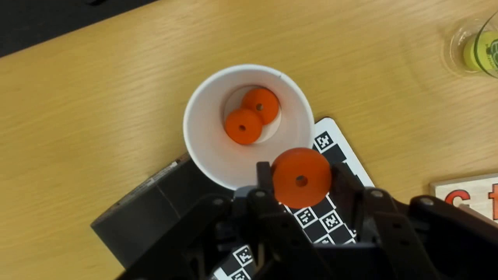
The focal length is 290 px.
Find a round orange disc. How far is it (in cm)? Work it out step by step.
Pixel: (302, 165)
Edge pixels: (298, 147), (306, 207)
Span in the image = sqrt((306 - 298)**2 + (207 - 147)**2) = 61 px
Physical span ~ 3.5 cm
Distance = focal length * physical span / span in the image = 290 * 3.5 / 61 = 16.6 cm
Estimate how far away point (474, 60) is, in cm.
26.2
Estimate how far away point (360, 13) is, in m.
0.274
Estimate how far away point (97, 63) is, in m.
0.295
